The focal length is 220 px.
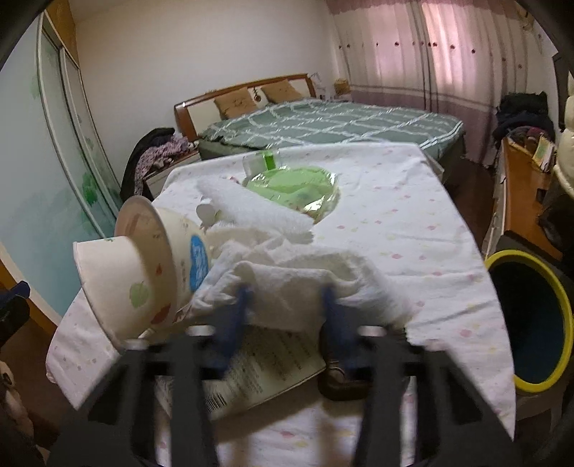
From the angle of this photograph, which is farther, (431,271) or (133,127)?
(133,127)

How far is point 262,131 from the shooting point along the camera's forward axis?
5.385 ft

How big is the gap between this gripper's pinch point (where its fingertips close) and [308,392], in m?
0.08

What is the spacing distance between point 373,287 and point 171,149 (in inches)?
86.44

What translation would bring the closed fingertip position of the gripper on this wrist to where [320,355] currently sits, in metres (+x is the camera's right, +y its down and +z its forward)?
(0.023, 0.044, 0.002)

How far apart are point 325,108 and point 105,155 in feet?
8.14

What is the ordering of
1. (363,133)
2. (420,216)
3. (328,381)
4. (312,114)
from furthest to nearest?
(312,114) → (363,133) → (420,216) → (328,381)

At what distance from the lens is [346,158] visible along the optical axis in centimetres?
41.2

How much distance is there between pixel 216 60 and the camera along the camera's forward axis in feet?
6.25

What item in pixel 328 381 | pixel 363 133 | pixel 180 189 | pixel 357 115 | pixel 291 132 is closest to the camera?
pixel 328 381

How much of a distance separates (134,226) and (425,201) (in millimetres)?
351

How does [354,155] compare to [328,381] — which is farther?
[354,155]

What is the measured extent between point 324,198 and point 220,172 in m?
0.30

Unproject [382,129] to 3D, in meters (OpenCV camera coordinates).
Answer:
(0.631, -0.680, 1.212)

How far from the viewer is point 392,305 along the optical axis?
4.34 inches

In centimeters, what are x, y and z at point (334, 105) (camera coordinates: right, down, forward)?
(58.9, -154.1, 226.2)

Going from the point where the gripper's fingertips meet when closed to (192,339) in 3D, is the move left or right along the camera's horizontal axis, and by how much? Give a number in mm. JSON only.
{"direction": "left", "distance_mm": 35}

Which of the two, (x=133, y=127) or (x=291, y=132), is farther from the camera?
(x=133, y=127)

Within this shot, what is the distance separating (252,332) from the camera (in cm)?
13.4

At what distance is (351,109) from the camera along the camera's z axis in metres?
1.95

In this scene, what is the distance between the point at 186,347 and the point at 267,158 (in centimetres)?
37.8

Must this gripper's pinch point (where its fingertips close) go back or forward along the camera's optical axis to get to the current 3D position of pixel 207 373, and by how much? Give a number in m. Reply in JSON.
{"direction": "back", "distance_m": 0.067}

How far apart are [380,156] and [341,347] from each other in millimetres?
410

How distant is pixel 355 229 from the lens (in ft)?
0.86

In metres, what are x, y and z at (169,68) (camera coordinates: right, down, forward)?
(-1.270, -1.824, 1.650)

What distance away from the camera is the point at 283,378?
0.396 feet

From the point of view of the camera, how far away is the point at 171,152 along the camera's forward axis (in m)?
1.79
